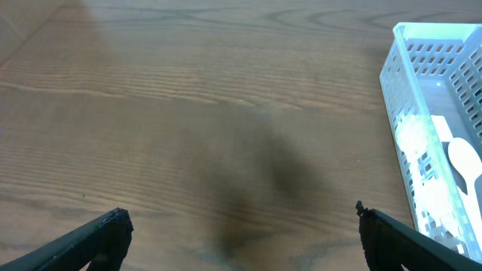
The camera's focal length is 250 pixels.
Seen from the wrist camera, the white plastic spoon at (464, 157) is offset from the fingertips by 29.1 cm to the right.
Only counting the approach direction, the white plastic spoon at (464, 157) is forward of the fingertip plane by 20.4 cm.
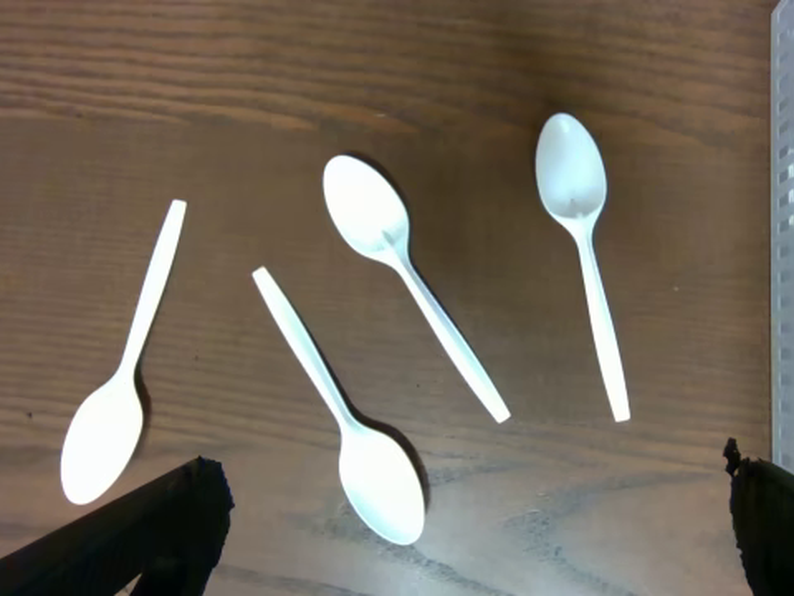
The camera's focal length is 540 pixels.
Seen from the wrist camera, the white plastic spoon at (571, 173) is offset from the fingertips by 5.3 cm to the right.
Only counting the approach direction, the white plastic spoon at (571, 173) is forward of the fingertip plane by 22.4 cm.
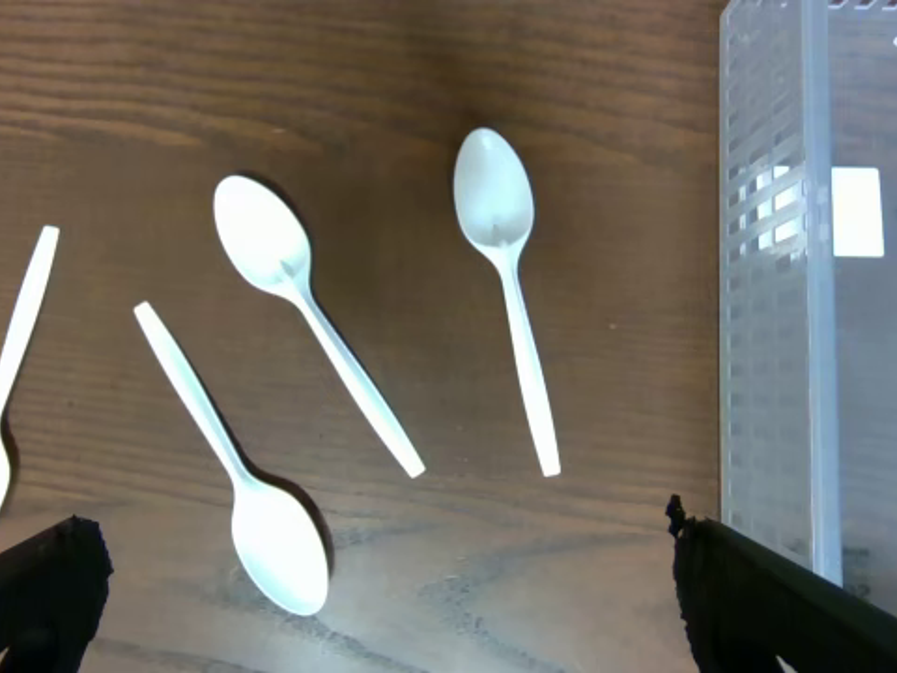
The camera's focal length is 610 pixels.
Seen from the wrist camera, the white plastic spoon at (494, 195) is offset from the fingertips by 5.3 cm to the right.
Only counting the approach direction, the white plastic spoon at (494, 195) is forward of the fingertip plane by 22.4 cm.
